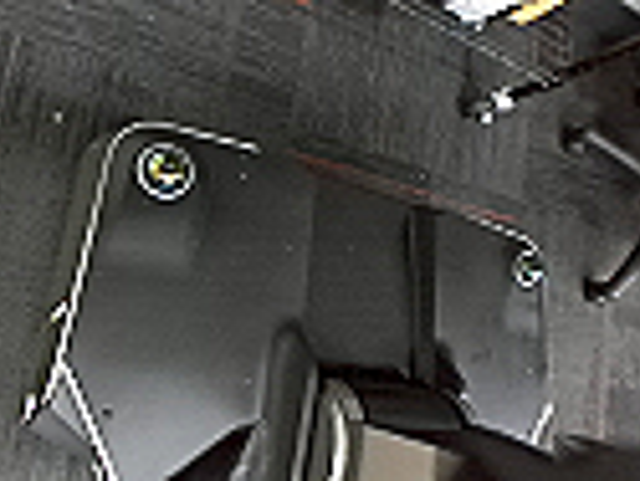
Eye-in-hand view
point (x=606, y=263) farther than point (x=381, y=396) by ... 0.829 m
range to point (x=540, y=125) ... 1.176 m
line length point (x=381, y=396) to point (x=186, y=452) ... 0.190 m
closest to lens, point (x=89, y=171) or point (x=222, y=53) ... point (x=89, y=171)
estimated depth of point (x=186, y=452) ... 0.411 m
